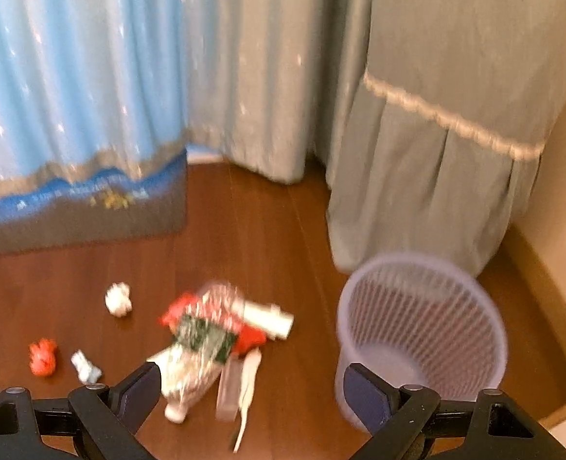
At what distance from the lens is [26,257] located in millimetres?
824

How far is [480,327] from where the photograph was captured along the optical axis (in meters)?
0.491

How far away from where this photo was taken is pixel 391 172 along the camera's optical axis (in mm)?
660

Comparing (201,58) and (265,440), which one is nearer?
(265,440)

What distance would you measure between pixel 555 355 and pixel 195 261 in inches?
34.36

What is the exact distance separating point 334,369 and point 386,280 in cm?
21.5

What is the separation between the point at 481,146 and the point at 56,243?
35.92 inches

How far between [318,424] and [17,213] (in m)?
0.965

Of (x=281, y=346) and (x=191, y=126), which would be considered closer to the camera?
(x=281, y=346)

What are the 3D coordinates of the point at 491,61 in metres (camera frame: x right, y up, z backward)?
(0.301, 0.259, -0.463)

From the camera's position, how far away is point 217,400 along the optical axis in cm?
58.5

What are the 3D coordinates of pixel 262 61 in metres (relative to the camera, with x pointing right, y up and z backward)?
(-0.030, 0.377, -0.807)

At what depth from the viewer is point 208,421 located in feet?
1.850

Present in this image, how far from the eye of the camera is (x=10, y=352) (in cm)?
61.2

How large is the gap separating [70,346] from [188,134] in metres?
0.616

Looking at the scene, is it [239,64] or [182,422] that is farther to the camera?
[239,64]

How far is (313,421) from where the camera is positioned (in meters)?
0.581

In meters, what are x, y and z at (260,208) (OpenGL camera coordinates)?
(-0.056, 0.057, -1.021)

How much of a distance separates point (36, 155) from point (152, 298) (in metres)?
0.529

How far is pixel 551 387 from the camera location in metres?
0.659

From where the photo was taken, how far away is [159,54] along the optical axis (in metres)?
0.799
